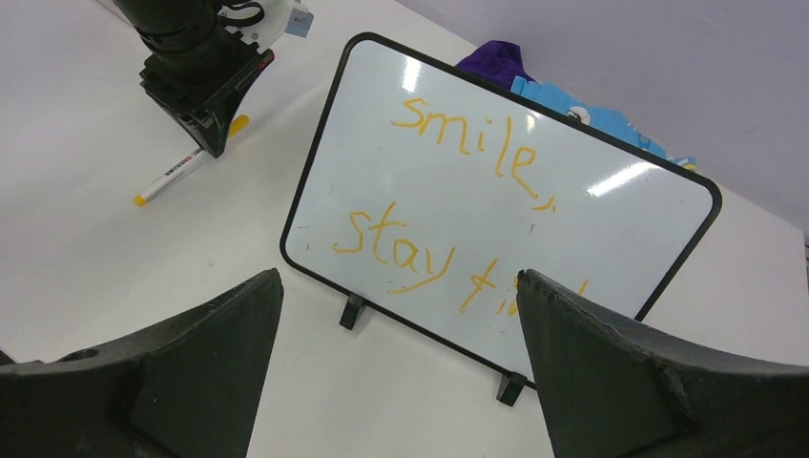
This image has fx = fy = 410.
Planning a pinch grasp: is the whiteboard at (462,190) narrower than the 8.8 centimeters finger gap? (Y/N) N
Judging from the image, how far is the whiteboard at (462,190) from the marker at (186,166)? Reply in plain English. Between the whiteboard at (462,190) and the marker at (186,166), the distance is 29.5 centimeters.
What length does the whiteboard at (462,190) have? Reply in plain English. The real-world length of the whiteboard at (462,190) comes to approximately 29.8 centimeters.
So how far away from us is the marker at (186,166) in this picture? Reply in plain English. Measured from the camera, the marker at (186,166) is 43.1 centimeters away.
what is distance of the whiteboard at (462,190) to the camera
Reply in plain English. The z-distance from the camera to the whiteboard at (462,190) is 32.6 centimeters.
